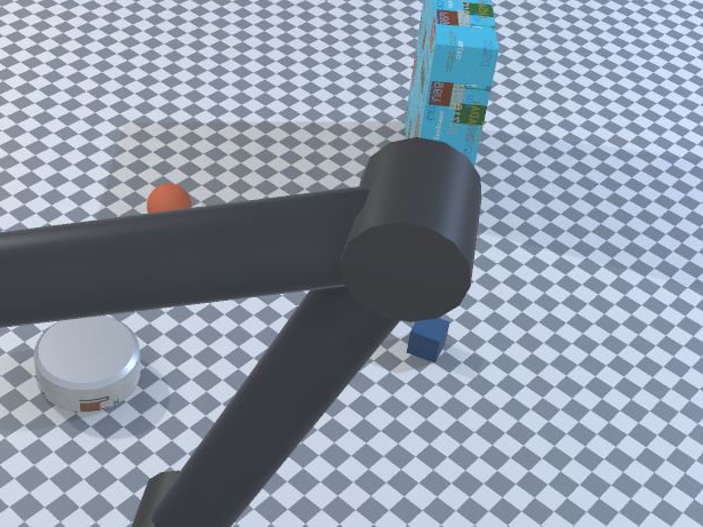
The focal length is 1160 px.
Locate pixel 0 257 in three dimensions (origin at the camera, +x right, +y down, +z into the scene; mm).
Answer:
(-150, -2, 496)

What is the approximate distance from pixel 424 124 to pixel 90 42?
1.523ft

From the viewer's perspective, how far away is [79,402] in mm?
929

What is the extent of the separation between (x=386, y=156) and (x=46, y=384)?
0.518 metres

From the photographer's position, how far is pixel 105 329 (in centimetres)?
96.4

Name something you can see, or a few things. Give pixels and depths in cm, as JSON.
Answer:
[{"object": "box", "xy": [453, 61], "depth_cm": 104.9}, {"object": "can", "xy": [87, 364], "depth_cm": 93.4}, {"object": "cube", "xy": [428, 338], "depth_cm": 100.6}]

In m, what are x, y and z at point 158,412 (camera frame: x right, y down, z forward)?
(-0.158, 0.122, 0.950)

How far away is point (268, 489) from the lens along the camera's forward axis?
2.965 feet

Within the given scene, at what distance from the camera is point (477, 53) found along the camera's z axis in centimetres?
104.3

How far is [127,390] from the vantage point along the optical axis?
948 mm

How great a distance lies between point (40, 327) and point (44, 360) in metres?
0.081

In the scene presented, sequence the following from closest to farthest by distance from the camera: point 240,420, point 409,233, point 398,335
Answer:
point 409,233, point 240,420, point 398,335

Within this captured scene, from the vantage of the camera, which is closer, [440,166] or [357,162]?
[440,166]

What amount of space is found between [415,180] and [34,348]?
55.2cm

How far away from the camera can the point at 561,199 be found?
121.1 cm

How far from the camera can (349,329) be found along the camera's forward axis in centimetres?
52.2

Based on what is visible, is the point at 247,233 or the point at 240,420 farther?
the point at 240,420

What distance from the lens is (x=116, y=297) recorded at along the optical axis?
1.628ft
